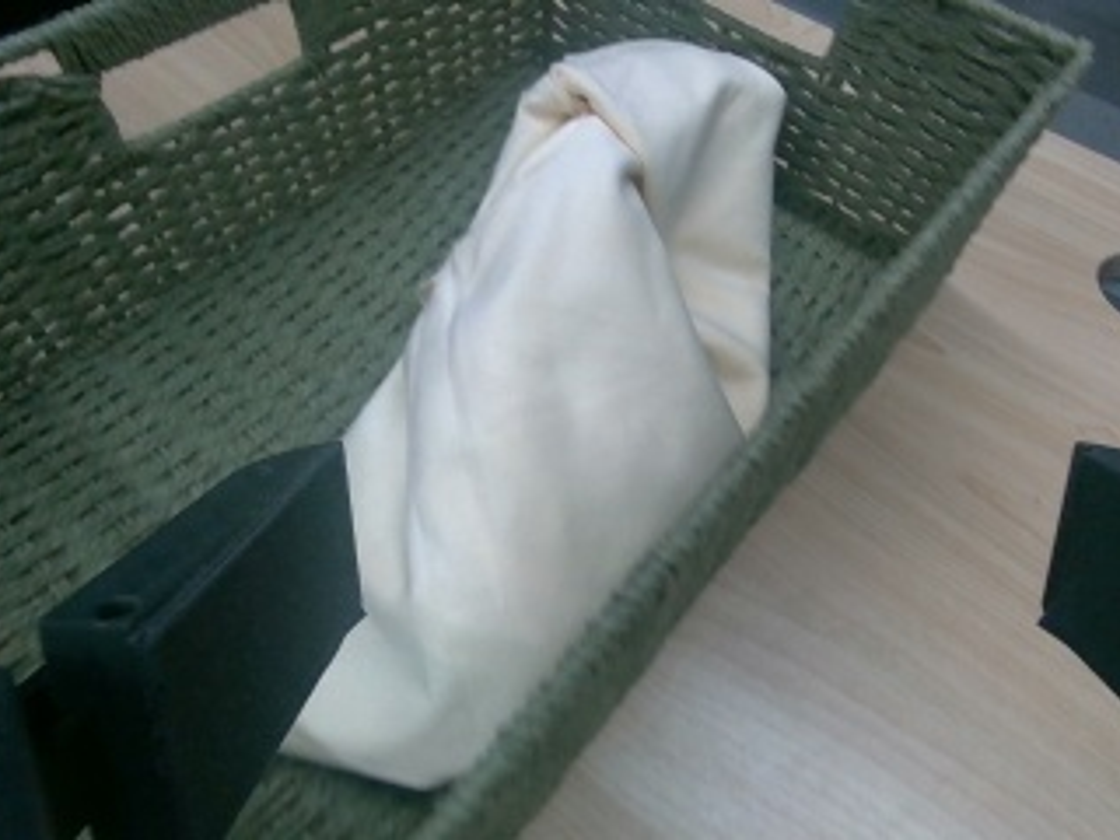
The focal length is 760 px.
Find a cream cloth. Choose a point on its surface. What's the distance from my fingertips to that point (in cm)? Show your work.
Where the fingertips would meet: at (692, 463), depth ≈ 11.2 cm
Cream cloth: at (558, 414), depth ≈ 23.3 cm
Ahead = object depth − fingertip depth = 23.3 − 11.2 = 12.1 cm
Right of the fingertips ≈ -3.1 cm
Down from the fingertips ≈ -0.8 cm
Straight-line distance = √(ahead² + right² + down²) = √(12.1² + (-3.1)² + (-0.8)²) = 12.5 cm
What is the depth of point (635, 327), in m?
0.247
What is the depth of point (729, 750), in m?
0.246
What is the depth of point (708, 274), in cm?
32.6
